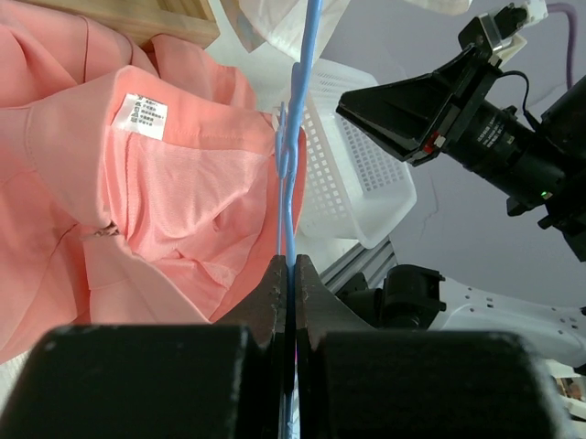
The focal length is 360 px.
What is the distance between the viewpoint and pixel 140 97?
27.0 cm

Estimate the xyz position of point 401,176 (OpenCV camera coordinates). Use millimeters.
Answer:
(213, -92, 724)

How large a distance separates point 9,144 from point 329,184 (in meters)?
0.336

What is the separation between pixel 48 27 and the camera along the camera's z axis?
23.0cm

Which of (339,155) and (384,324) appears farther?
(339,155)

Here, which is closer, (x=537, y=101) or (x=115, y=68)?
(x=115, y=68)

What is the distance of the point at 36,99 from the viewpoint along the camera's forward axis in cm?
22.5

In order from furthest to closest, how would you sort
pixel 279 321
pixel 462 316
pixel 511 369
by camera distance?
pixel 462 316
pixel 279 321
pixel 511 369

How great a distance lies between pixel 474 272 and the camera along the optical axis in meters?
0.763

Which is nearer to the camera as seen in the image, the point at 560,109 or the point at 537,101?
the point at 560,109

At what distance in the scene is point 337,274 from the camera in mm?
605

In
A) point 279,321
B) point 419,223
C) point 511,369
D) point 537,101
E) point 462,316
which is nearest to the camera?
point 511,369

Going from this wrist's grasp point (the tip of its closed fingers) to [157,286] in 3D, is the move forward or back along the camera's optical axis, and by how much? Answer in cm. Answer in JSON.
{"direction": "forward", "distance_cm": 6.6}

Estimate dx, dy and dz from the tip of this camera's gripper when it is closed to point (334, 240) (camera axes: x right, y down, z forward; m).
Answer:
(0.069, 0.015, 0.479)

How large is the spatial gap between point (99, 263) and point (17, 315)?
0.048 meters

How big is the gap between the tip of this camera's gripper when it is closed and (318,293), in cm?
4.9

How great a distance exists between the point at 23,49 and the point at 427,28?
0.687 metres

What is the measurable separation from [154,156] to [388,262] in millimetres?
629

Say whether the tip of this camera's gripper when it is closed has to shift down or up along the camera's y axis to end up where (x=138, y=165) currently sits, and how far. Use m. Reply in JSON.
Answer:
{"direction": "up", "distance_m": 0.061}

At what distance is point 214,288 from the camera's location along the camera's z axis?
0.319 m

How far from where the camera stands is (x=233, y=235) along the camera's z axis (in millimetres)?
348

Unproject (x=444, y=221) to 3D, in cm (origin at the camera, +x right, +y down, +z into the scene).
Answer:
(31.9, -0.1, 76.6)

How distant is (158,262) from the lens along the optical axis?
0.289 meters

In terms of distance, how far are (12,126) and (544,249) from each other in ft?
2.660

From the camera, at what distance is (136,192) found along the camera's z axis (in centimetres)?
26.7

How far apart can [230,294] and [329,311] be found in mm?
256

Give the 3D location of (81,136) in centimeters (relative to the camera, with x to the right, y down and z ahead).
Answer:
(-12.1, -4.8, 20.1)
